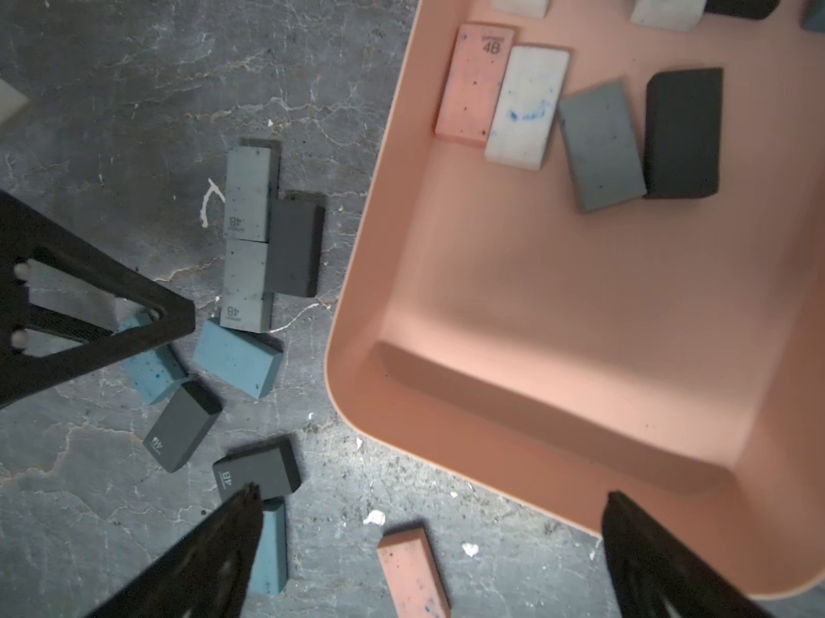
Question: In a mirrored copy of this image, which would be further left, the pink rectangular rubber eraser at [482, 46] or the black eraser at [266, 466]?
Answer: the pink rectangular rubber eraser

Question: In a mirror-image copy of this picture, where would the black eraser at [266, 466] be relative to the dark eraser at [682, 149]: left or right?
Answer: right

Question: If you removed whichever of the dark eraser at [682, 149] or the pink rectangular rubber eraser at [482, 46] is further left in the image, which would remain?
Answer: the dark eraser

